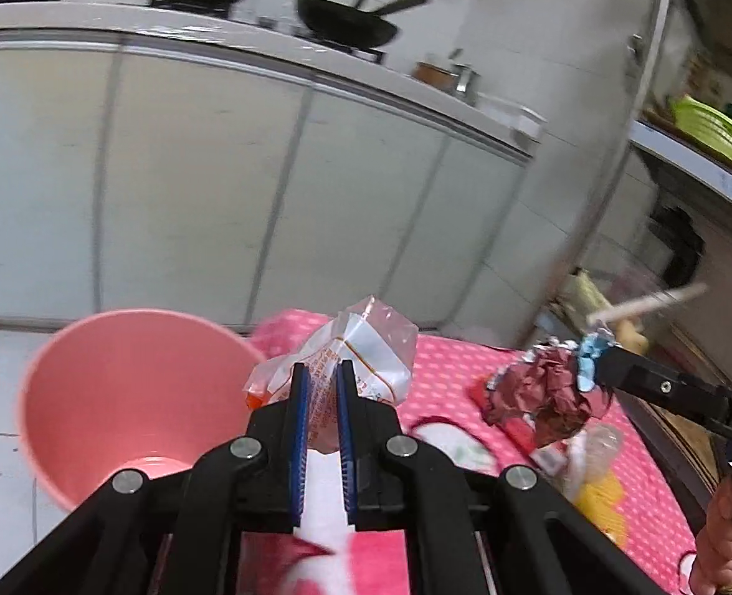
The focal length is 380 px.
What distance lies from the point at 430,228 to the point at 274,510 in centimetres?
107.3

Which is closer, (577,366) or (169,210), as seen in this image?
(577,366)

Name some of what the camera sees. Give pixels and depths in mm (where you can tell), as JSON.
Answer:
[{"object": "pink bin", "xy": [128, 404], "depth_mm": 338}, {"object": "clear plastic wrapper", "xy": [365, 347]}]

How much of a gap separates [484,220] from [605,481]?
97.5 cm

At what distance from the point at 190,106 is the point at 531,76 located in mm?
1080

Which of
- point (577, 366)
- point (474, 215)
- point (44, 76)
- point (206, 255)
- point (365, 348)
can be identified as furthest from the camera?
point (474, 215)

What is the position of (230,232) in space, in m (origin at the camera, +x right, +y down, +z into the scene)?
(-0.302, -0.144, 0.811)

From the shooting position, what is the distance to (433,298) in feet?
4.278

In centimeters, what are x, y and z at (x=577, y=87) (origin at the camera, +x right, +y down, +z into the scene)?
(67.6, -62.6, 92.3)

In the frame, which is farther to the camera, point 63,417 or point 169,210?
point 169,210

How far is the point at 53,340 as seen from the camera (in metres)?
0.236

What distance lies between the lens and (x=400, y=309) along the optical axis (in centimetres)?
125.6

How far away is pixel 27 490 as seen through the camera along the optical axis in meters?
0.425

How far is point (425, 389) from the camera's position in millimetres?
390

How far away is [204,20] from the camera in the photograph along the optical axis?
50.5 cm

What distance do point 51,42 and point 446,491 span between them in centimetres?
80.0

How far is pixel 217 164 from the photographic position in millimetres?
703

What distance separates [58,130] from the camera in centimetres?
48.9
